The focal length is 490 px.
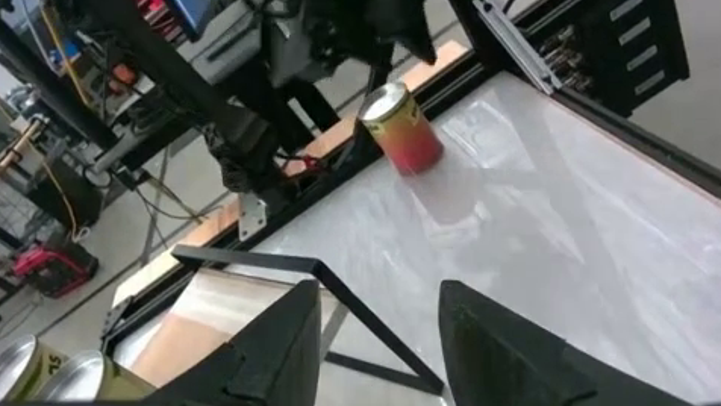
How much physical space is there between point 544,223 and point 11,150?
4.935 meters

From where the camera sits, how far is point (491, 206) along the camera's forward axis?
20.24 inches

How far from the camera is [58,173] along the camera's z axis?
4.151 metres

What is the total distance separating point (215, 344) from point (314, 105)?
3.953 feet

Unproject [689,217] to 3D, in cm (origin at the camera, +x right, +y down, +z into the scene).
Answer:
(25.4, 1.1, 38.9)

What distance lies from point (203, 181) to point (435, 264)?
2.911 meters

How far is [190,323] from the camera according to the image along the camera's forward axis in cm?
40.1

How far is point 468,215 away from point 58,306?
3655 millimetres

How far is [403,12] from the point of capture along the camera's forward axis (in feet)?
1.352

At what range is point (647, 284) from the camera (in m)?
0.371

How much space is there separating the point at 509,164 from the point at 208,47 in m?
0.900

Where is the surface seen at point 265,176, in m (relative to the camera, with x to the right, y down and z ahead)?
(-0.136, -0.038, 0.699)

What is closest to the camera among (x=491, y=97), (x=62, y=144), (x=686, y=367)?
(x=686, y=367)

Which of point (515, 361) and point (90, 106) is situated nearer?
point (515, 361)

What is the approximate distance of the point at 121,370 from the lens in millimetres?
242

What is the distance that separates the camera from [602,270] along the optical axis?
0.399m

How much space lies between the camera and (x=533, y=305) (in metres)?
0.411

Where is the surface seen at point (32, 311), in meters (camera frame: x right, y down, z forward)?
(-2.422, 0.800, 3.457)

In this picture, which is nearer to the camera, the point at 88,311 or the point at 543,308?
the point at 543,308

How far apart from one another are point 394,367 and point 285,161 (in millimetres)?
415

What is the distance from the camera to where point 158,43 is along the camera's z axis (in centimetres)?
57.9

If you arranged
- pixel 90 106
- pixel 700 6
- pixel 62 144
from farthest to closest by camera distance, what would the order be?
pixel 62 144 > pixel 700 6 > pixel 90 106
